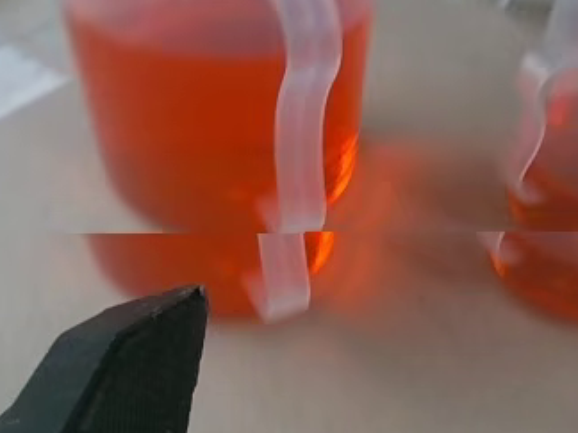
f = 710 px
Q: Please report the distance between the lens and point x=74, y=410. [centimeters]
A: 6.6 cm
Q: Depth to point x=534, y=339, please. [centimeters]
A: 18.4 cm
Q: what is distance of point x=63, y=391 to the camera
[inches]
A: 2.7 in
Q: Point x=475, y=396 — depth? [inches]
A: 6.8 in
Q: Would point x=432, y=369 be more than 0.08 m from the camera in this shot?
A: yes
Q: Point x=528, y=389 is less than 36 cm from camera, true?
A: yes
